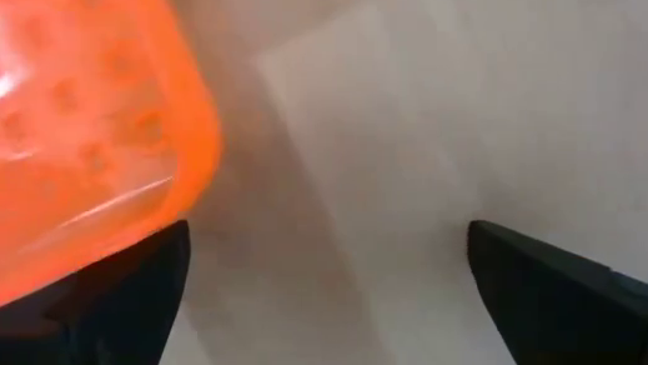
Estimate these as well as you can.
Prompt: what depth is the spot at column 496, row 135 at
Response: 11.0 cm

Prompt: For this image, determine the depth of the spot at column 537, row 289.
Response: 8.8 cm

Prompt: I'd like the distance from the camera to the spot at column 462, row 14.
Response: 10.8 cm

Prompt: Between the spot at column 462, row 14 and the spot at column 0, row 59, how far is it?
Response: 12.5 cm

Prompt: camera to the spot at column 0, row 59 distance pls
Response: 10.6 cm

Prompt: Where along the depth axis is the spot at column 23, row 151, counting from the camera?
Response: 10.7 cm

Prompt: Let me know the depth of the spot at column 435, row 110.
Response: 11.0 cm

